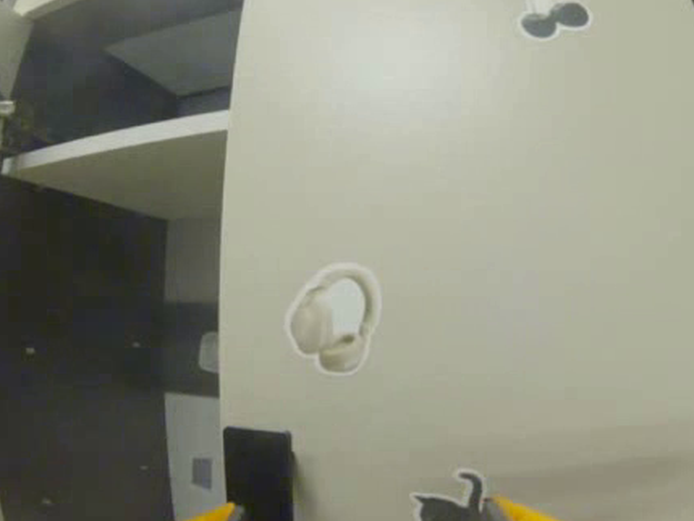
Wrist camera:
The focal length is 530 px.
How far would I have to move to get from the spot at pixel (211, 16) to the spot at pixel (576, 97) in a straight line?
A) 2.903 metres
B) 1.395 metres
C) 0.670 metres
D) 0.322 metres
D) 0.322 metres
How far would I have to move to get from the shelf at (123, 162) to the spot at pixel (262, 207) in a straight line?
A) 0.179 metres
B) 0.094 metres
A) 0.179 metres
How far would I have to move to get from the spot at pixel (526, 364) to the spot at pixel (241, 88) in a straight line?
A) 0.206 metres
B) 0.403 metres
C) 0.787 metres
A) 0.206 metres
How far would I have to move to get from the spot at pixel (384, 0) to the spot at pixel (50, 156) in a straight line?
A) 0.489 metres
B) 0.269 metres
B) 0.269 metres
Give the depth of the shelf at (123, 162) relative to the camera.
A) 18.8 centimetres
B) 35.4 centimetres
B) 35.4 centimetres
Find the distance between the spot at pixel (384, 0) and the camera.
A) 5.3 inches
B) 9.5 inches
B) 9.5 inches
